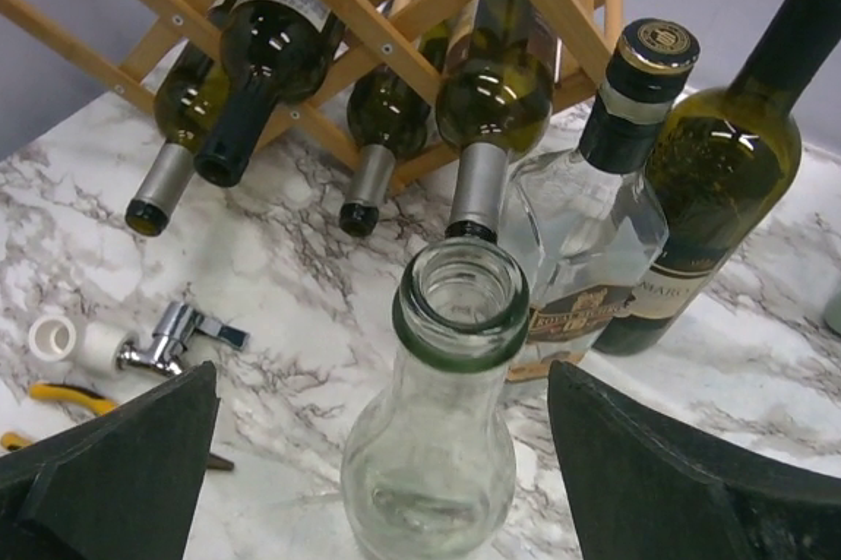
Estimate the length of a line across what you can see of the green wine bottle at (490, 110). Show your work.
True size ≈ 7.1 cm
Endpoints: (437, 98), (547, 123)
Apparent size = √((547 - 437)² + (123 - 98)²) = 113 px
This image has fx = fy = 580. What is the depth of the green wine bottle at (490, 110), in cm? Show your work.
Depth = focal length · true size / apparent size = 580 · 7.1 / 113 = 36.4 cm
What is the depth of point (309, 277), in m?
0.481
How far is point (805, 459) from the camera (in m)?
0.408
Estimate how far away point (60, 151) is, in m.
0.551
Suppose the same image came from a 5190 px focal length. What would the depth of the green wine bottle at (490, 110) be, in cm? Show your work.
Depth = focal length · true size / apparent size = 5190 · 7.1 / 113 = 326.1 cm
